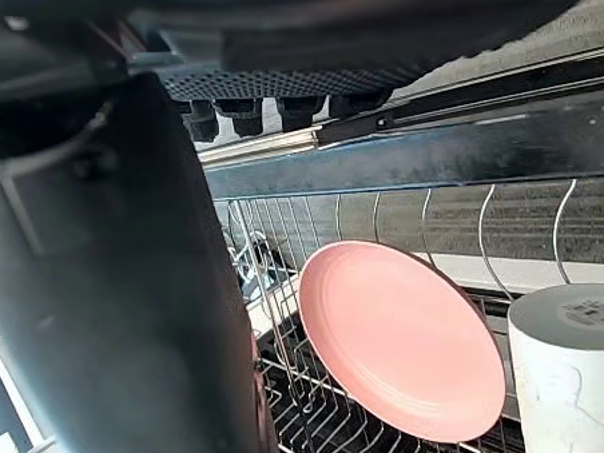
In this picture, how far from the camera is pixel (243, 438)?
7.2 cm
Give me the depth of pixel (194, 90).
7.5 cm
Which one is deeper in the image, pixel (597, 314) or pixel (433, 59)?
pixel (597, 314)
